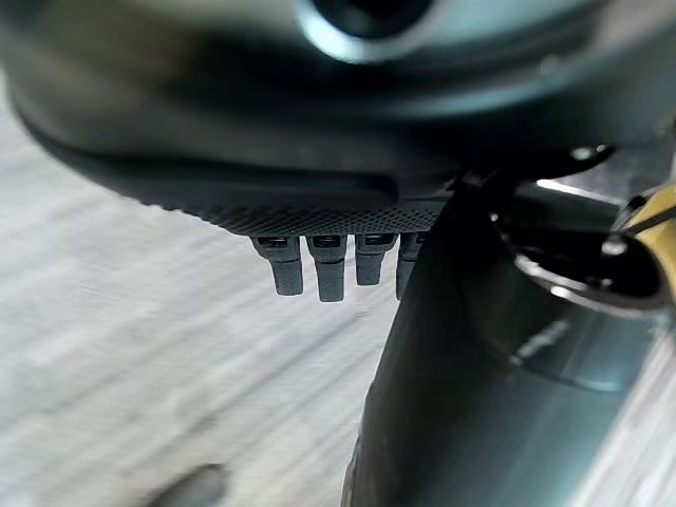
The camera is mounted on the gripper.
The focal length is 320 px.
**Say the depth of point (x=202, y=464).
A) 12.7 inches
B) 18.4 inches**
B)

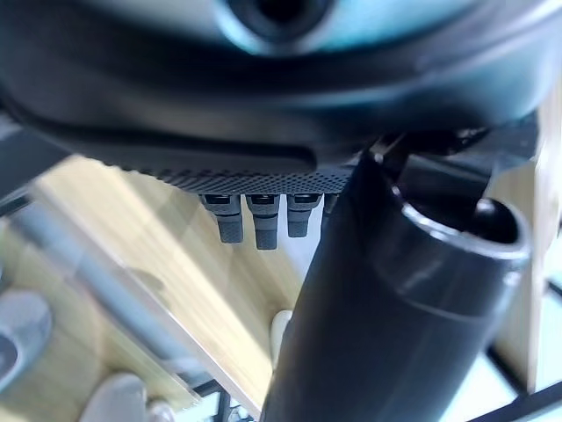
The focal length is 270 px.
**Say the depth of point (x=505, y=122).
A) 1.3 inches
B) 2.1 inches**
B)

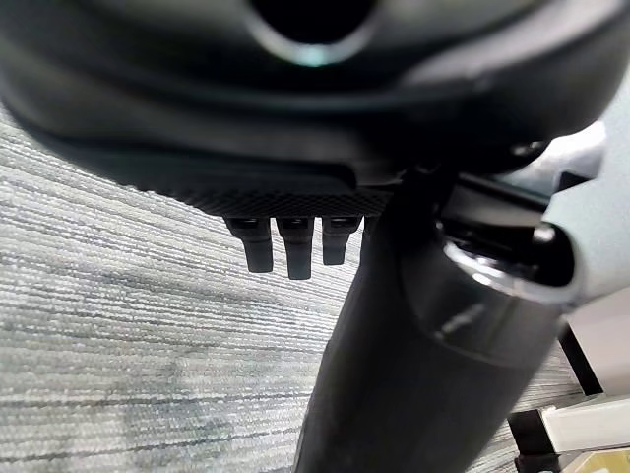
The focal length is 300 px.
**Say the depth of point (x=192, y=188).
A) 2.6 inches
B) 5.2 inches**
A)

